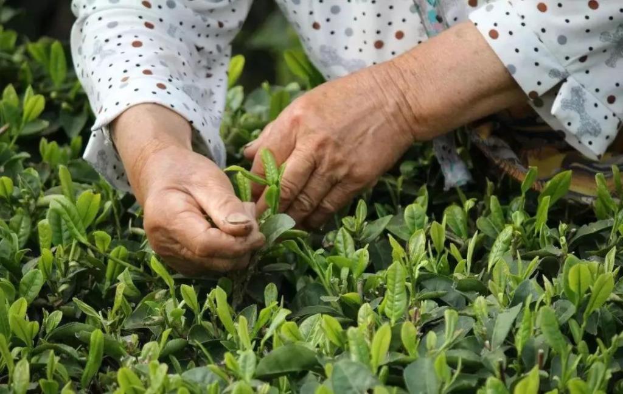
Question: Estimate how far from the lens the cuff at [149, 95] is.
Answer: I'd estimate 137.9 cm.

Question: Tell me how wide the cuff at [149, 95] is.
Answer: About 12.5 cm.

